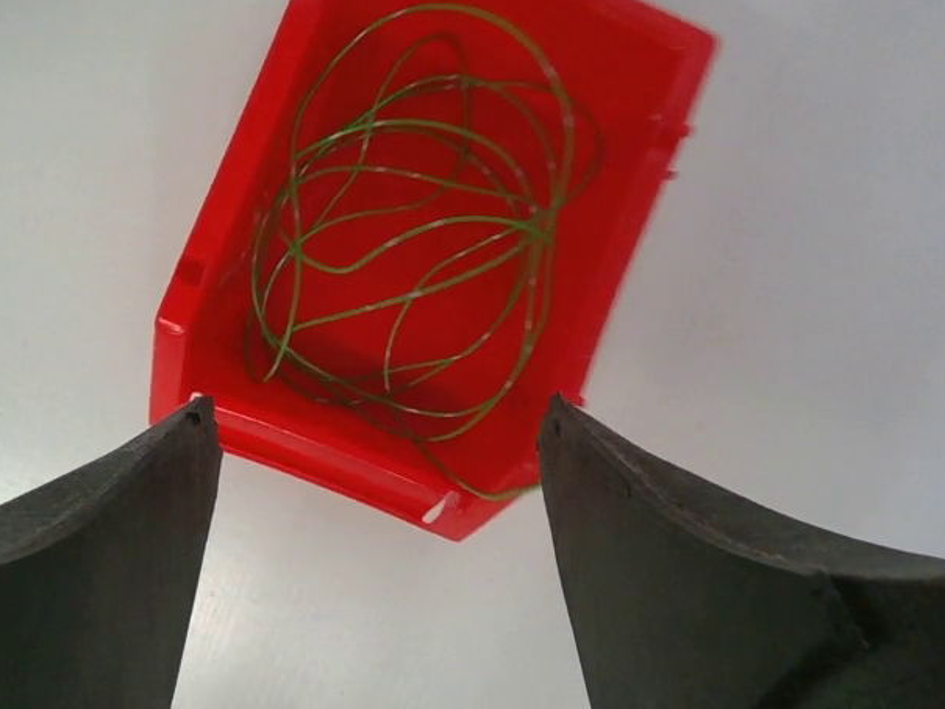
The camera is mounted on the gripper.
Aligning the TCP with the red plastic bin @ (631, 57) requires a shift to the right.
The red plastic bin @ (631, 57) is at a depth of 21 cm.
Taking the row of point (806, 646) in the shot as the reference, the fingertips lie above it.
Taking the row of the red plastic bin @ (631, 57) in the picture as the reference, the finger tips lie below it.
